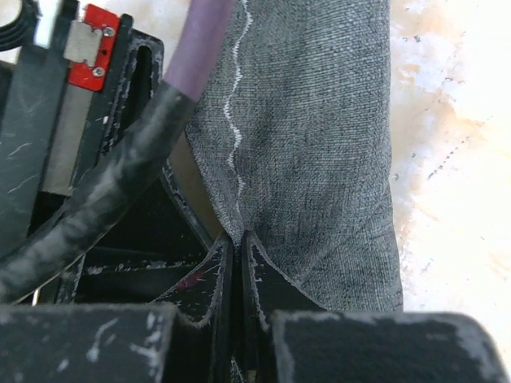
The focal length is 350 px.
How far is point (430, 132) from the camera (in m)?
0.154
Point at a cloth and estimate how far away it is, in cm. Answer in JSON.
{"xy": [288, 131], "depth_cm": 14.0}
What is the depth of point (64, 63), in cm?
8.4
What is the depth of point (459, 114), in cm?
15.1
